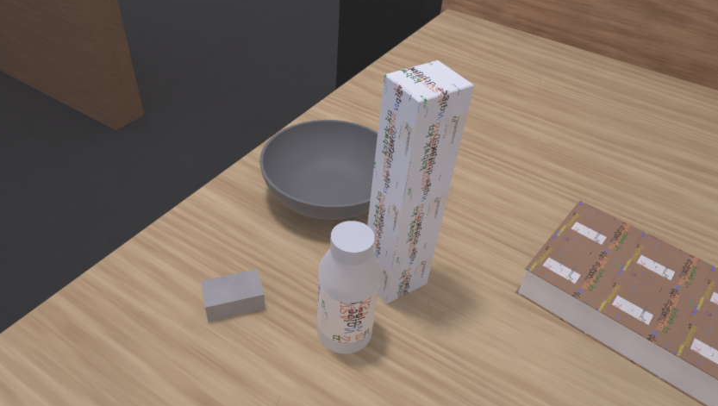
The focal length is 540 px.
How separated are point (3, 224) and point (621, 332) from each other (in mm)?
1830

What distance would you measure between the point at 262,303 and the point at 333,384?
9.0 cm

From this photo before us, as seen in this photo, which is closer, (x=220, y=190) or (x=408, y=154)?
(x=408, y=154)

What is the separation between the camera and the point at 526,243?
532mm

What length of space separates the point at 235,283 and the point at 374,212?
0.130m

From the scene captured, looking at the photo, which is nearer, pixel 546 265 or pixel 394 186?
pixel 394 186

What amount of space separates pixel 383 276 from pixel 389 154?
0.386 feet

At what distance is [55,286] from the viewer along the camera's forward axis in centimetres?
153.6

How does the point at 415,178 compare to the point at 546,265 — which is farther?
the point at 546,265

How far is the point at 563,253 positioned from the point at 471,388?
15.0 centimetres

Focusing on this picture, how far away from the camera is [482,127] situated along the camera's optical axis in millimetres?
680

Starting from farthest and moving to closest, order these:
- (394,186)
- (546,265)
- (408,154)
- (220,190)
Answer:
(220,190)
(546,265)
(394,186)
(408,154)

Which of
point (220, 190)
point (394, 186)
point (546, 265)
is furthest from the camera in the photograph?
point (220, 190)

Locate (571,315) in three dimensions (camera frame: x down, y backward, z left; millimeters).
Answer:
(95, -458, -180)

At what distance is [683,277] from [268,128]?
1866 mm

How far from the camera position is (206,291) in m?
0.439

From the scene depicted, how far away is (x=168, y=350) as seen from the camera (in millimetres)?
419

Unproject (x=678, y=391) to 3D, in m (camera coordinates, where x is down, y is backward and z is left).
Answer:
(0.147, -0.423, -0.250)

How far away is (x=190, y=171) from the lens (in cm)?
194.6

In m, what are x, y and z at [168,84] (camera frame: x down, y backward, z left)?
(-0.517, -2.369, 0.834)

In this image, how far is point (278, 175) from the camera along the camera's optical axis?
1.828 ft

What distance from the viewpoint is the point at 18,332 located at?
16.58 inches

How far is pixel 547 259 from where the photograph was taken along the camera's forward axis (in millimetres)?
472
